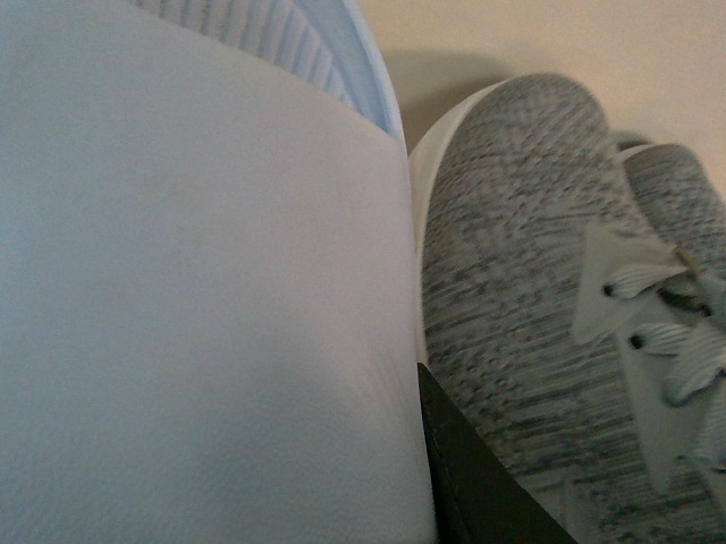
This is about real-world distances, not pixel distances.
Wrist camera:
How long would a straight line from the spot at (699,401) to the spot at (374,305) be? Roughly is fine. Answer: 8 centimeters
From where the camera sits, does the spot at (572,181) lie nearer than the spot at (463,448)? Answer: No
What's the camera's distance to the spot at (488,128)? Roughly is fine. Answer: 15 centimeters
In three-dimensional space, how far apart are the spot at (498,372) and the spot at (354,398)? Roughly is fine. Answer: 7 centimeters
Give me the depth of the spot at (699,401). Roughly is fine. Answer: 10 centimeters
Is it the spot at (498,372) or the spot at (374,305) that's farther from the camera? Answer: The spot at (498,372)
